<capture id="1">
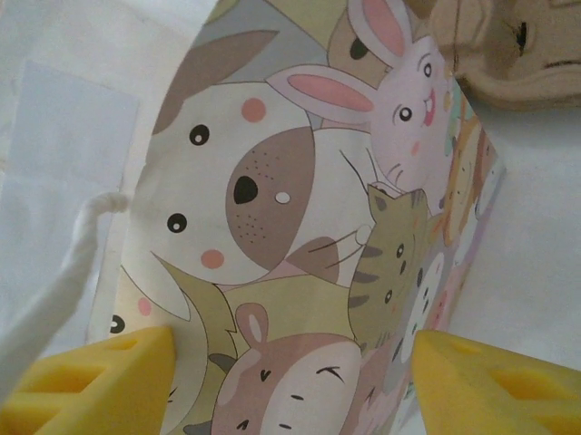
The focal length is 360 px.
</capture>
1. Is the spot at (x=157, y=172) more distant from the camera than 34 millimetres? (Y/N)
Y.
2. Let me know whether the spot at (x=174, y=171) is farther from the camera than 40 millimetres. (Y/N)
Y.
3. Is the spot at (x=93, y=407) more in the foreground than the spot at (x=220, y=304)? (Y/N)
Y.
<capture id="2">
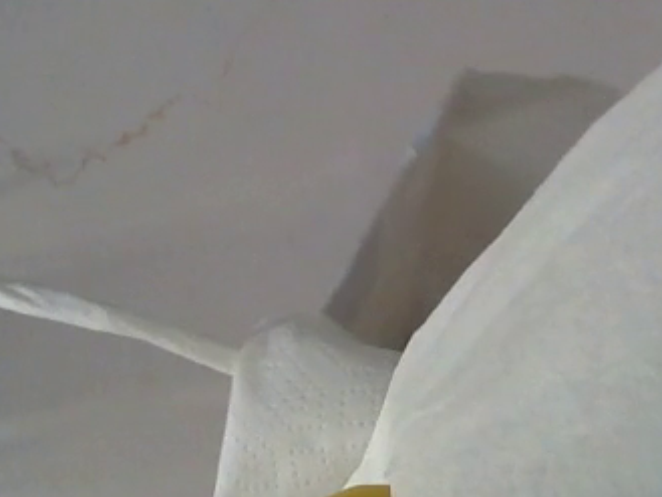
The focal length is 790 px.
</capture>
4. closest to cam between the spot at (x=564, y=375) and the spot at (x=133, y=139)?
The spot at (x=564, y=375).
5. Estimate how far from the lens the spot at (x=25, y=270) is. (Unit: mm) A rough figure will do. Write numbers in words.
Four hundred twenty-eight millimetres.
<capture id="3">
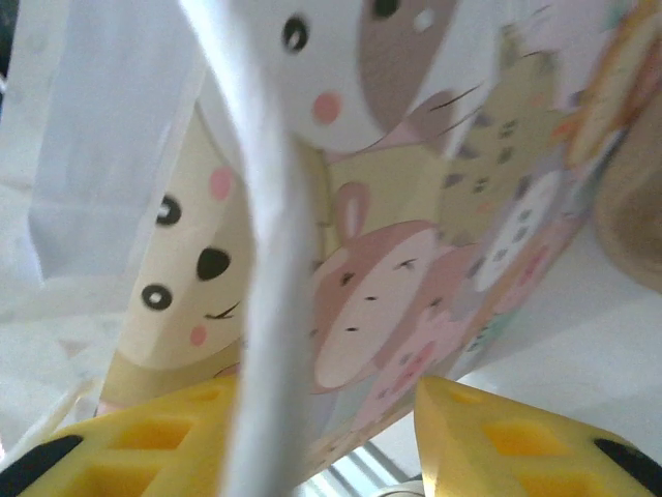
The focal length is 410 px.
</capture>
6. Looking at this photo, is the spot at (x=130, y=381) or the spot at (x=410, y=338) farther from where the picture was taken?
The spot at (x=410, y=338).
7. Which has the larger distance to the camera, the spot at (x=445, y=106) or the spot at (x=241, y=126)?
The spot at (x=445, y=106).
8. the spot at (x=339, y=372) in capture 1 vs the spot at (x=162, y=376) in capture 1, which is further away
The spot at (x=339, y=372) in capture 1.
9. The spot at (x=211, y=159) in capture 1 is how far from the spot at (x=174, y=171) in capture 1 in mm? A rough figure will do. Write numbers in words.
Nine millimetres.
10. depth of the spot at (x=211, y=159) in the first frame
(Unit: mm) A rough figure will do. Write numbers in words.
Eighty-six millimetres.
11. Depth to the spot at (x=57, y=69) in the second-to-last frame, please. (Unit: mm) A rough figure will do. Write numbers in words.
Four hundred sixty-seven millimetres.
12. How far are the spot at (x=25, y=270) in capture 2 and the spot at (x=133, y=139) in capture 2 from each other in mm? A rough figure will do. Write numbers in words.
Ninety-one millimetres.
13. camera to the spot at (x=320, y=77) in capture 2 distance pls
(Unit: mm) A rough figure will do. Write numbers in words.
Four hundred sixty-one millimetres.
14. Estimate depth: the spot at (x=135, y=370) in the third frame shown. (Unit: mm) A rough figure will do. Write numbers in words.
Seventy-nine millimetres.
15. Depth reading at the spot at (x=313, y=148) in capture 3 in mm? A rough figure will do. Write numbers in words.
Seventy-five millimetres.
